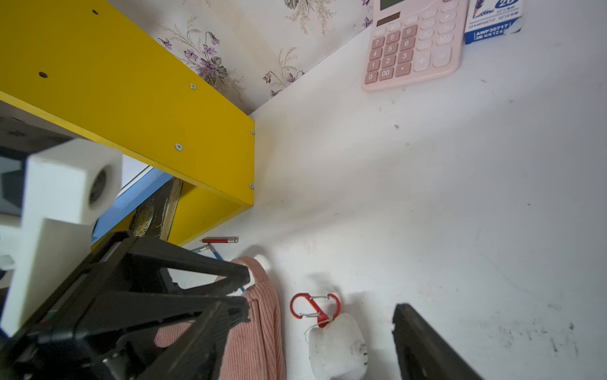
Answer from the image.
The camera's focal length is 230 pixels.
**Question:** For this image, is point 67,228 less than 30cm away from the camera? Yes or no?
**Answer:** yes

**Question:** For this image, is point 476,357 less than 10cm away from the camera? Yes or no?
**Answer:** no

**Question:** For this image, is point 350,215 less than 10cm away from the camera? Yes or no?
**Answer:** no

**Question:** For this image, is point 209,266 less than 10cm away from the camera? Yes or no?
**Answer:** no

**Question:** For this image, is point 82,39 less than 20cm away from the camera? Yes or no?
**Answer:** no

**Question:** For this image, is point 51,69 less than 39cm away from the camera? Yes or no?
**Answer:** yes

